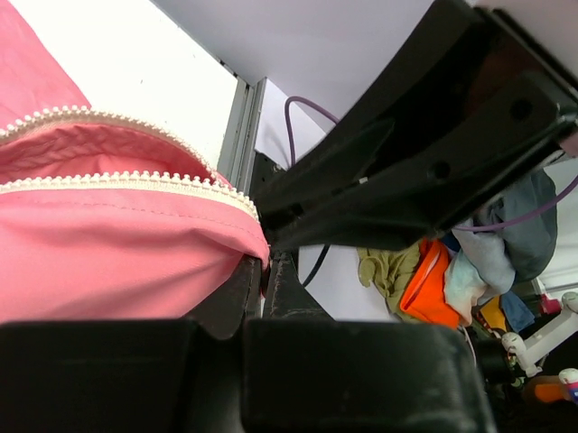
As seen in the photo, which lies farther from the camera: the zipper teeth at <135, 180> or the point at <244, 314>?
zipper teeth at <135, 180>
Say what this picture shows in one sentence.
A black gripper is at the end of an open zipper on a pink fabric item, with a heap of colorful cloth in the background.
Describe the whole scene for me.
A pink fabric item with an open, pale-toothed zipper lies on a white surface at the left, and black gripper parts reach in from the right and bottom. Behind them is a pale floor or wall area with a thin purple cable. On the right is a pile of cloth in olive, orange, grey and blue, with part of a white mechanical arm near the edge.
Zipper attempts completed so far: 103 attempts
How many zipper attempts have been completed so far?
103 attempts have been completed so far.
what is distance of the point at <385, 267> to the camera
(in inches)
27.2
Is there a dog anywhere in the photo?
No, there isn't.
